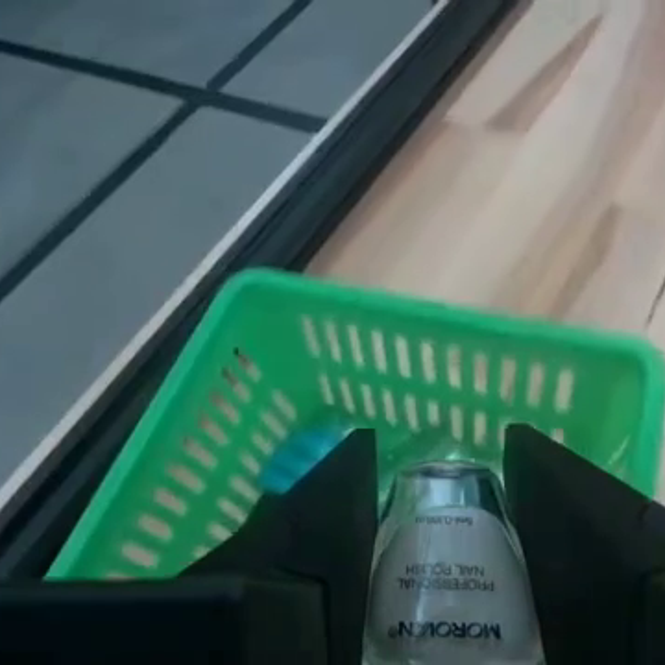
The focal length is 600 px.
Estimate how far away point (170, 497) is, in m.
0.16
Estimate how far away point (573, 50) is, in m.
0.30
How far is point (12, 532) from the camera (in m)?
0.18
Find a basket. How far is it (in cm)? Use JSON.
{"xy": [257, 460], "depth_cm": 18.4}
